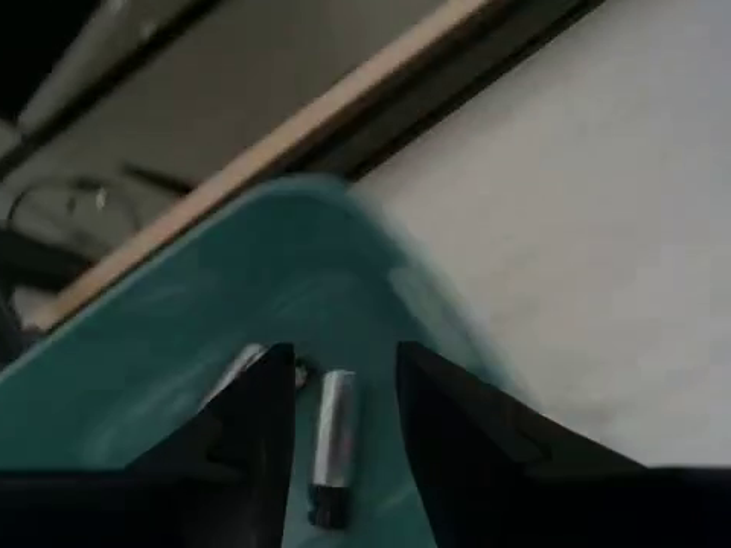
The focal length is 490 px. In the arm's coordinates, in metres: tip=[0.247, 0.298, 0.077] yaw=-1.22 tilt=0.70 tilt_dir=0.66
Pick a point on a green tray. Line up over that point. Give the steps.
Green tray: at (189, 335)
Where the gripper would land: (374, 389)
Error right in the picture ≈ -0.062 m
Error up in the picture ≈ 0.019 m
Picture right, in the arm's axes = (cos(yaw), sin(yaw)) = (cos(-1.22), sin(-1.22)) = (0.344, -0.939)
Picture up, in the arm's axes = (-sin(yaw), cos(yaw)) = (0.939, 0.344)
Move = error right × picture right + error up × picture up = -0.062 × (0.344, -0.939) + 0.019 × (0.939, 0.344) = (-0.003, 0.065) m
New position = tip + move = (0.247, 0.298) + (-0.003, 0.065) = (0.244, 0.363) m
Distance to move = √((-0.003)² + 0.065²) = 0.065 m
Lined up to begin with (within 0.02 m)? 0.065 ≥ 0.02, so no
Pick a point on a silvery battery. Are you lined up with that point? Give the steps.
Silvery battery: at (332, 442)
Where the gripper would land: (374, 389)
Error right in the picture ≈ -0.013 m
Error up in the picture ≈ -0.018 m
Picture right, in the arm's axes = (cos(yaw), sin(yaw)) = (cos(-1.22), sin(-1.22)) = (0.344, -0.939)
Picture up, in the arm's axes = (-sin(yaw), cos(yaw)) = (0.939, 0.344)
Move = error right × picture right + error up × picture up = -0.013 × (0.344, -0.939) + (-0.018) × (0.939, 0.344) = (-0.021, 0.006) m
New position = tip + move = (0.247, 0.298) + (-0.021, 0.006) = (0.226, 0.304) m
Distance to move = √((-0.021)² + 0.006²) = 0.022 m
Lined up (within 0.02 m)? 0.022 ≥ 0.02, so no
